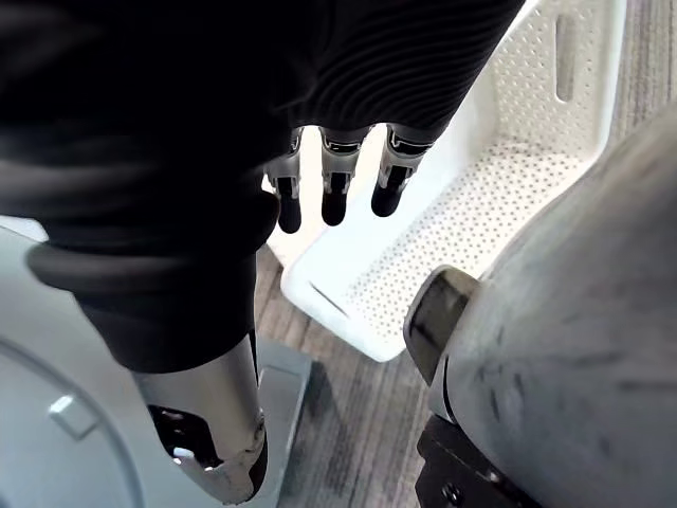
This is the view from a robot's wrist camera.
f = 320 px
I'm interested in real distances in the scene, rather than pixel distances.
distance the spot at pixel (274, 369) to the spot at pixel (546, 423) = 405 millimeters
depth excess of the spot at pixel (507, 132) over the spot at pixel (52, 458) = 204 millimeters
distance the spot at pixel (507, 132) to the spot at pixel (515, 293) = 448 millimeters
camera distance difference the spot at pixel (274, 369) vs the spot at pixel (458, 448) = 342 millimeters
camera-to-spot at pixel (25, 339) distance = 221 millimeters
